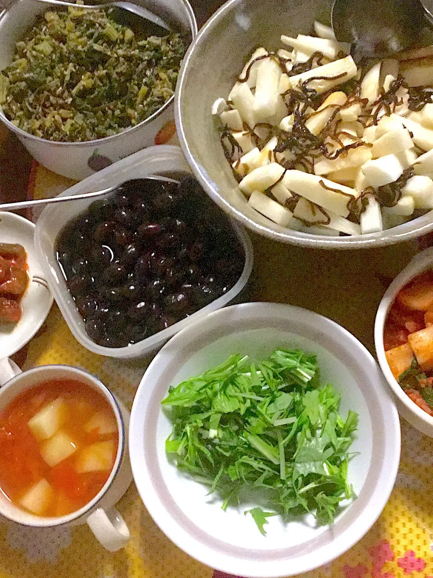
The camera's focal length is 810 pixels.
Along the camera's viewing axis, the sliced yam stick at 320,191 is 514 mm out.
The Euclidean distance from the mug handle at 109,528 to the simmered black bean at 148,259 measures 181 mm.
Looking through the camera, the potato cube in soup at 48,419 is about 556 mm away.
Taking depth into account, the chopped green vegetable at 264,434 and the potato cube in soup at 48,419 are 149 mm apart.
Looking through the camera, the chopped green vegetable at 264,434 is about 529 mm away.
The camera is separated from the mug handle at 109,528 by 498 mm.
